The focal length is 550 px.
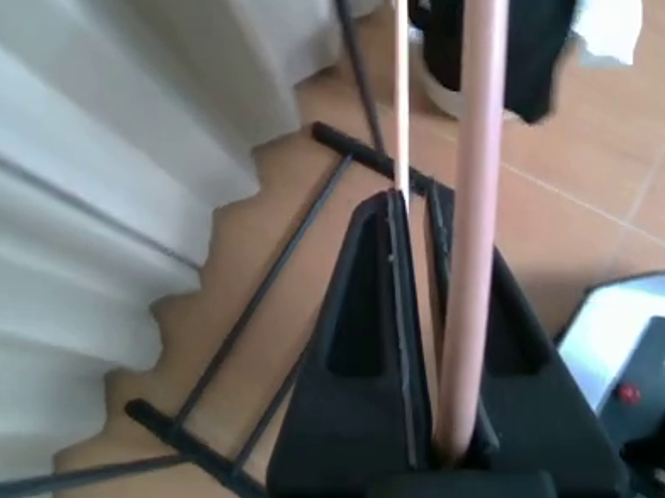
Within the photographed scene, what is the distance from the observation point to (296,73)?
1372 millimetres

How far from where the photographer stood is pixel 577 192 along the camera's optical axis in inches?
47.91

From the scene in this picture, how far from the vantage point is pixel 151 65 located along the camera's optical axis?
886 millimetres

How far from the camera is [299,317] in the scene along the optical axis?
1269 mm

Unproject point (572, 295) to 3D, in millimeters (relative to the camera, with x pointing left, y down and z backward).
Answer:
(-514, 100, -1157)

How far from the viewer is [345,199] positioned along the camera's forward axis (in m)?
1.321

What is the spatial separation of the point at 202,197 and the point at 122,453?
1.951 ft

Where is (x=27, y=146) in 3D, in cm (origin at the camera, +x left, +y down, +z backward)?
(39.8, -13.5, -75.0)

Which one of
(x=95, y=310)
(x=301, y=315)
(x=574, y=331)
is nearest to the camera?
(x=574, y=331)

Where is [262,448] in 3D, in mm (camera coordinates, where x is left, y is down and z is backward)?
(146, 422, -1197)

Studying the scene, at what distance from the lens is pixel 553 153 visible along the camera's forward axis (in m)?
1.254

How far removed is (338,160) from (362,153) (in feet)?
0.216

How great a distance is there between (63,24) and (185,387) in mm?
821

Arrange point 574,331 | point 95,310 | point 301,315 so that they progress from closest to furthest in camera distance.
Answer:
point 574,331 → point 95,310 → point 301,315

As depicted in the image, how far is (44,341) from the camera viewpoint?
93.0 cm

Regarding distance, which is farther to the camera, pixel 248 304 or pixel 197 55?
pixel 248 304

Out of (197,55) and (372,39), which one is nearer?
(197,55)

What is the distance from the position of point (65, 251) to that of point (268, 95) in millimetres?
513

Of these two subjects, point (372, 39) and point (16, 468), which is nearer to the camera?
point (16, 468)

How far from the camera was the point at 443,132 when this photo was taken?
1.314m

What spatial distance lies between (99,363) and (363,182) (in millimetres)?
683

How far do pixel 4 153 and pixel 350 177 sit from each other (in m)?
0.772

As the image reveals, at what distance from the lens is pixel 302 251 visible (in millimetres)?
1309
